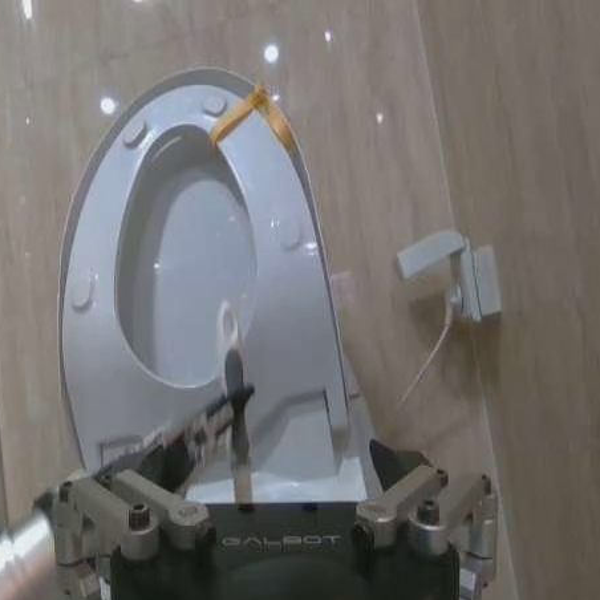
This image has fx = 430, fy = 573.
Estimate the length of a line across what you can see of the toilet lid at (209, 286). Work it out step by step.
Real size ≈ 37.0 cm
Edges: (60, 307), (326, 271)
Apparent size = sqrt((326 - 60)^2 + (307 - 271)^2) = 268 px
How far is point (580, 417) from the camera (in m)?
0.529
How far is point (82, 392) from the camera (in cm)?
56.7
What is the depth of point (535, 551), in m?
0.701
